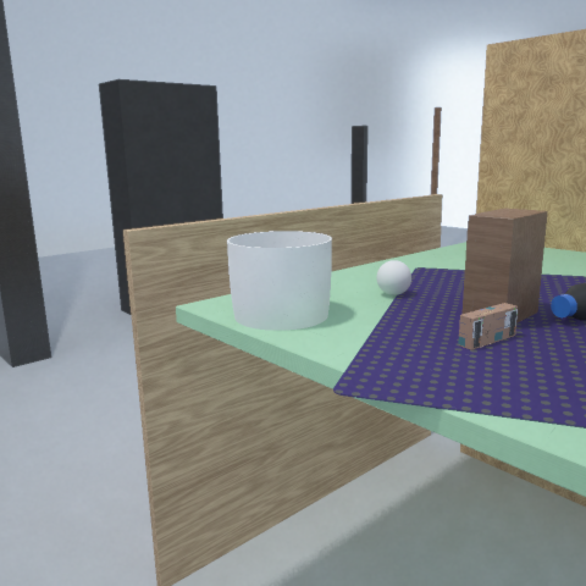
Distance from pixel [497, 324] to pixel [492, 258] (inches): 3.7
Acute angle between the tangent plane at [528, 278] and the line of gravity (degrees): 0
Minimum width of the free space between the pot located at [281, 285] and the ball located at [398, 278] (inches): 4.3
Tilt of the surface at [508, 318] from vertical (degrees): 0
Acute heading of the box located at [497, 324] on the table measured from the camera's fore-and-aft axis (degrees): 56
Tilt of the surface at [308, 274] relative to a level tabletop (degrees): 89
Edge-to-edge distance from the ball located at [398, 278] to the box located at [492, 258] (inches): 4.9
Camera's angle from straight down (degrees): 75
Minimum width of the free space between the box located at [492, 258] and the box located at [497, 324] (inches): 0.4
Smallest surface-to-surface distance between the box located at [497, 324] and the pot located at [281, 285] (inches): 7.5
